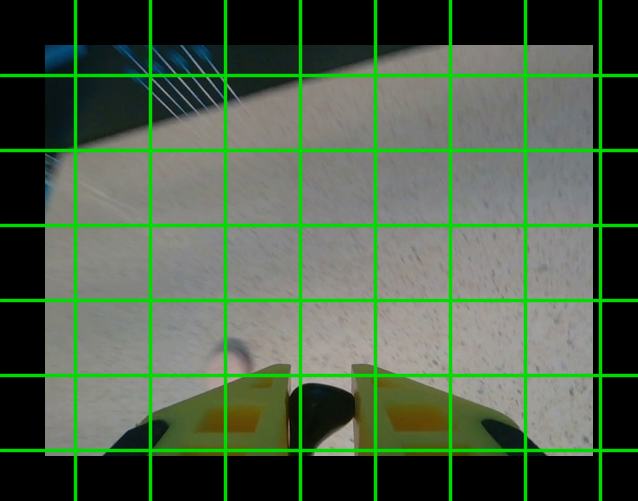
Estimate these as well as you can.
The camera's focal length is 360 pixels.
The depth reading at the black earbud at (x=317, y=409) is 9 cm.
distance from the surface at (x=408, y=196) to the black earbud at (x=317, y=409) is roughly 31 cm
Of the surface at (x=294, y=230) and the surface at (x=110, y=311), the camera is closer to the surface at (x=294, y=230).
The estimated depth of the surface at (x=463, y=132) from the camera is 37 cm.
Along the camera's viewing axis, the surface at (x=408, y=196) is 37 cm out.
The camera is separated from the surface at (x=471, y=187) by 35 cm.
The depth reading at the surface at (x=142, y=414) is 39 cm.
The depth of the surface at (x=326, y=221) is 39 cm.
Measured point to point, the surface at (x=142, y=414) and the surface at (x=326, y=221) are 30 cm apart.
